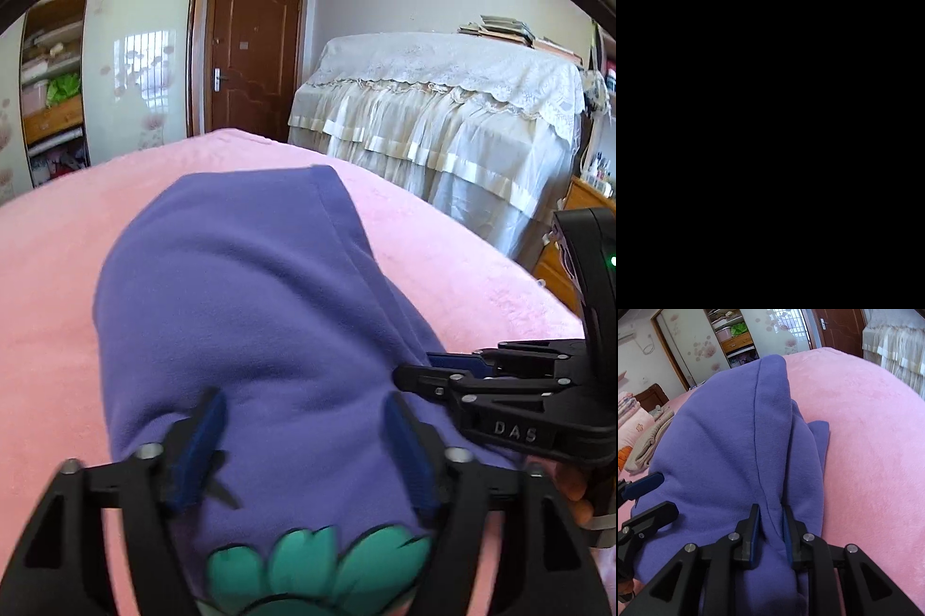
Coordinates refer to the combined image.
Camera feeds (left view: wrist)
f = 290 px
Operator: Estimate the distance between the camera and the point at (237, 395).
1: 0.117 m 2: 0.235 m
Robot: 1: 0.117 m
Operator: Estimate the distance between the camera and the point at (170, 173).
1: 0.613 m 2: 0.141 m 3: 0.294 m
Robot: 1: 0.613 m
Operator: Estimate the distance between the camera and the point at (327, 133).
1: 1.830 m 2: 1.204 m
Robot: 2: 1.204 m
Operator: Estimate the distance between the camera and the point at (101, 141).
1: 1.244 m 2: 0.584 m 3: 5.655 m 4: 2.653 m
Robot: 1: 1.244 m
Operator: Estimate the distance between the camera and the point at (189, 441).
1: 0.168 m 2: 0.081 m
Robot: 2: 0.081 m
